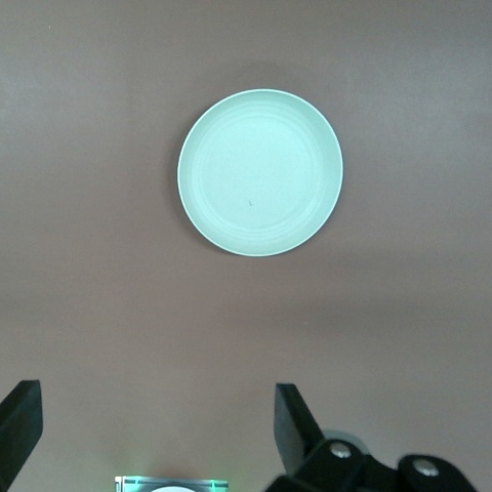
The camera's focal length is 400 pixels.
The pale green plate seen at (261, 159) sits 55 cm from the camera.
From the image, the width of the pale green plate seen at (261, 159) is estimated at 22 cm.
